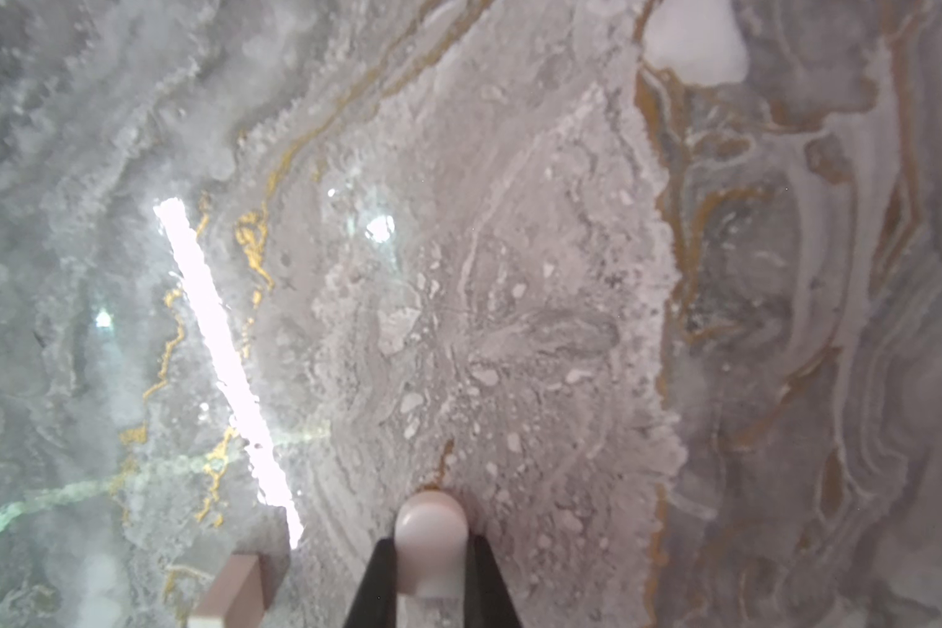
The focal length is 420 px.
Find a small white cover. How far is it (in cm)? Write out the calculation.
Position in the image: (430, 541)
Opposite edges: (394, 540), (465, 548)
Size in pixels = √((465 − 394)² + (548 − 540)²) = 71 px
Real size ≈ 1.5 cm
Depth = focal length × real size / size in pixels = 420 × 1.5 / 71 = 8.9 cm
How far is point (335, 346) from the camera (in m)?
0.09
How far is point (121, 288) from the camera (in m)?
0.09
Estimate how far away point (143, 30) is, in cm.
7.8
